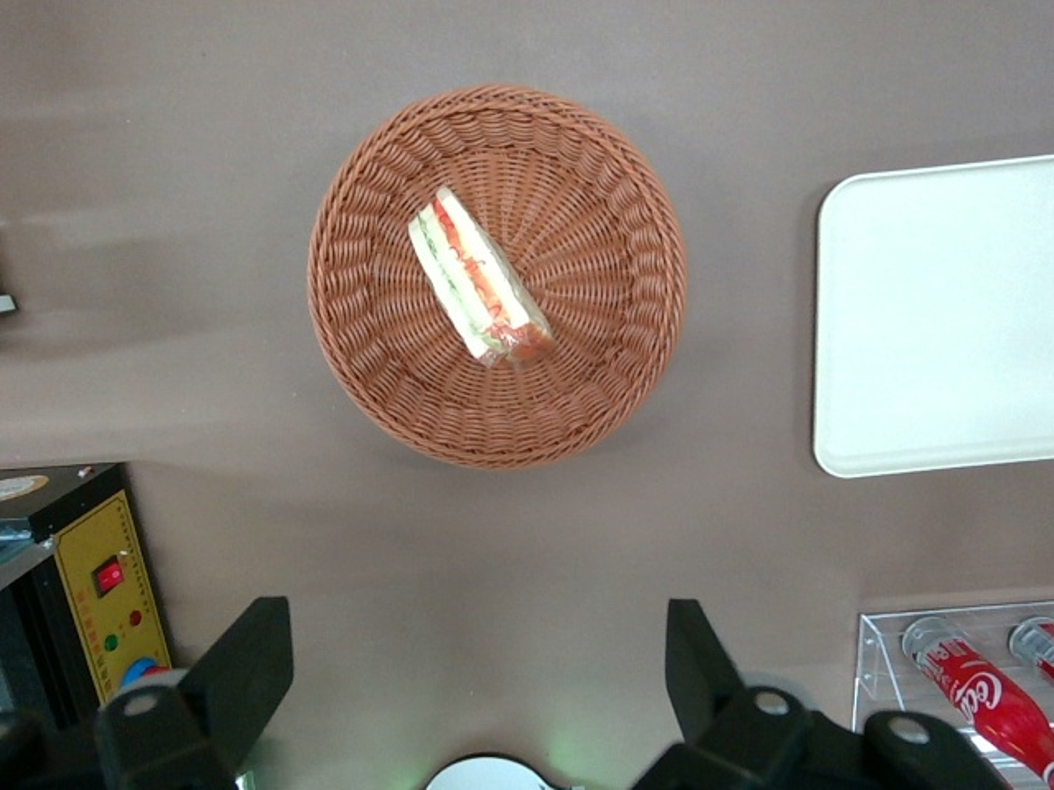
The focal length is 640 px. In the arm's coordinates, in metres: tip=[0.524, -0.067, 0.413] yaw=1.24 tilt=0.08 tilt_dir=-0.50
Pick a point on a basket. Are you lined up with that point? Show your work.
Basket: pixel (554, 181)
Where the gripper would land: (520, 348)
Gap right in the image ≈ 0.029 m
Gap up in the image ≈ 0.138 m
Image right, in the arm's axes = (cos(yaw), sin(yaw)) = (cos(1.24), sin(1.24)) = (0.325, 0.946)
Image up, in the arm's axes = (-sin(yaw), cos(yaw)) = (-0.946, 0.325)
Move = gap right × image right + gap up × image up = 0.029 × (0.325, 0.946) + 0.138 × (-0.946, 0.325) = (-0.121, 0.072) m
New position = tip + move = (0.524, -0.067) + (-0.121, 0.072) = (0.403, 0.005) m
Length of the move = √((-0.121)² + 0.072²) = 0.141 m
Lined up (within 0.02 m)? 0.141 ≥ 0.02, so no
